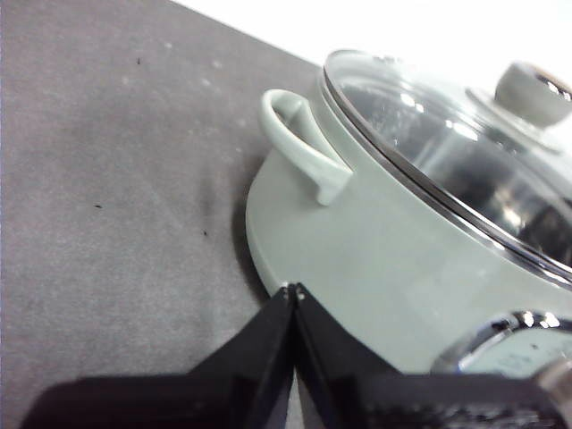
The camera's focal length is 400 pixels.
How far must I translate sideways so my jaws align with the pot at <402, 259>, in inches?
Right 2.0 in.
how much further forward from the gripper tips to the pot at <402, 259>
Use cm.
Approx. 5.8 cm.
